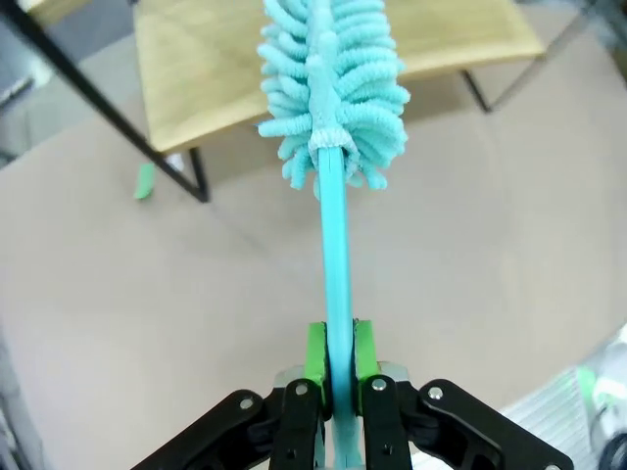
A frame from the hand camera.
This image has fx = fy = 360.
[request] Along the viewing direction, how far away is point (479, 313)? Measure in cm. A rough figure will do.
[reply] 41 centimeters
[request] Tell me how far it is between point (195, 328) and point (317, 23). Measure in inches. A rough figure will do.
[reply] 15 inches
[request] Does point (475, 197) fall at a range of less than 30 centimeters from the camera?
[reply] no
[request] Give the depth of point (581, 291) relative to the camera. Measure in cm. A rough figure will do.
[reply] 42 centimeters
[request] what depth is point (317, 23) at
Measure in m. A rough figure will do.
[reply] 0.12 meters
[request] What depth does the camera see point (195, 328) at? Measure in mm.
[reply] 400 millimeters
